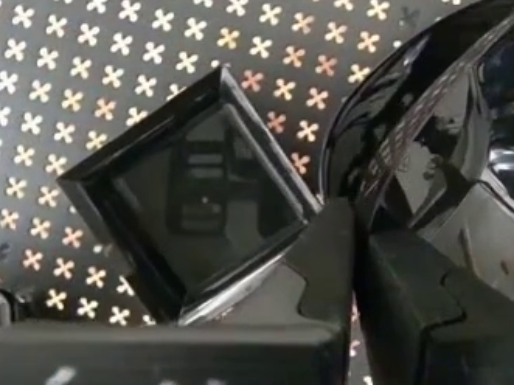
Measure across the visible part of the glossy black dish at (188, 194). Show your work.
Actual span ~ 5.8 cm
Edge pixels: (124, 253), (276, 146)
Apparent span = sqrt((276 - 124)**2 + (253 - 146)**2) = 186 px
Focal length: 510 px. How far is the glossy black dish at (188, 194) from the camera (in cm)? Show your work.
Distance from the camera = focal length * actual span / apparent span = 510 * 5.8 / 186 = 15.9 cm
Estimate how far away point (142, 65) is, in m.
0.166
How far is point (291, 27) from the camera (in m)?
0.166
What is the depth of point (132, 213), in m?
0.161
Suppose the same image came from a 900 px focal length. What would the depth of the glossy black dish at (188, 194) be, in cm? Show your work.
Distance from the camera = focal length * actual span / apparent span = 900 * 5.8 / 186 = 28.1 cm
